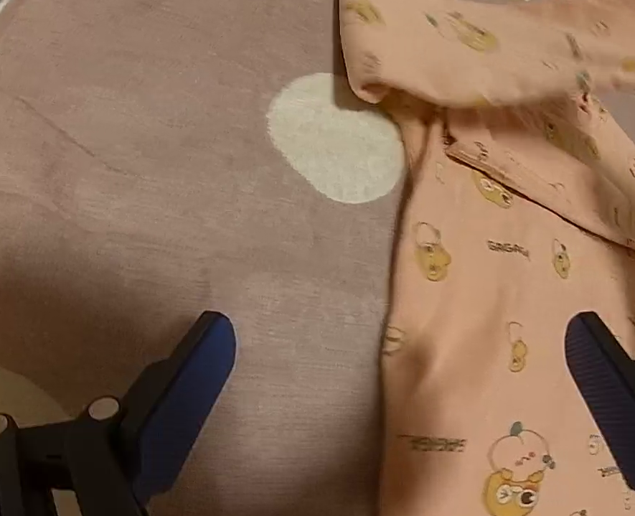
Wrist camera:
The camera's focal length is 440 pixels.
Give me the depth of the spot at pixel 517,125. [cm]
Approx. 26.8 cm
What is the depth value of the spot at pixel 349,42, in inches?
Approx. 8.1 in
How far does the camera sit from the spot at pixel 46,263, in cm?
Approx. 11.8 cm
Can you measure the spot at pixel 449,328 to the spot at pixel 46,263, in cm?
Approx. 15.3 cm
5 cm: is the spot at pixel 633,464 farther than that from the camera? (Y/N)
Y
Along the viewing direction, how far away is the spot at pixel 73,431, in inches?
Approx. 2.8 in
